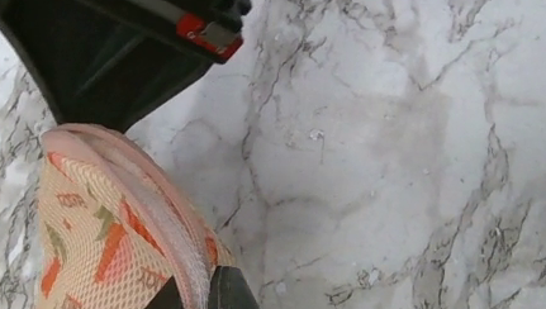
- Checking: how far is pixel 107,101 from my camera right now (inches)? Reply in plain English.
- Along the camera's viewing axis, pixel 107,101 is 7.6 in out.
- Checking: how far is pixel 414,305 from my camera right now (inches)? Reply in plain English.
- Along the camera's viewing axis, pixel 414,305 is 10.2 in out.
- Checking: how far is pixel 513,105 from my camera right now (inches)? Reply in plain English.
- Along the camera's viewing axis, pixel 513,105 is 11.3 in out.
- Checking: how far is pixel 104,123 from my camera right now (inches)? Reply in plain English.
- Along the camera's viewing axis, pixel 104,123 is 7.9 in out.
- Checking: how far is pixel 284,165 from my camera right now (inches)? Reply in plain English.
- Along the camera's viewing axis, pixel 284,165 is 11.5 in out.
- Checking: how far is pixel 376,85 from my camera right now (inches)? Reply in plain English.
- Along the camera's viewing axis, pixel 376,85 is 11.9 in out.
